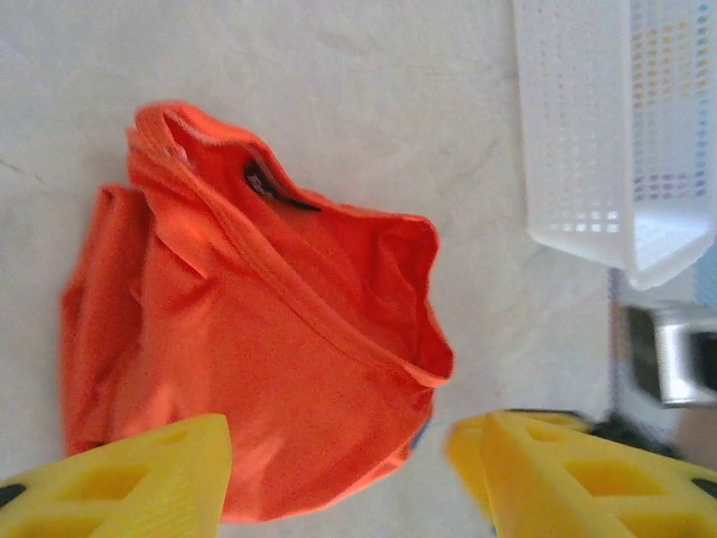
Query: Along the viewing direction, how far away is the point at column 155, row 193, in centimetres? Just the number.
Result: 17.4
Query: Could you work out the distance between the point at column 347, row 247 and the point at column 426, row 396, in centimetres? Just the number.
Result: 9.6
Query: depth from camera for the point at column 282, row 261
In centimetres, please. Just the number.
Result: 19.9
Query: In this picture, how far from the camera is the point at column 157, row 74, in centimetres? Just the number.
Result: 21.0
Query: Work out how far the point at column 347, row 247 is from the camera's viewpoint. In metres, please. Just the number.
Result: 0.254
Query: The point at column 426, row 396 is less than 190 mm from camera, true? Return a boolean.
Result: false
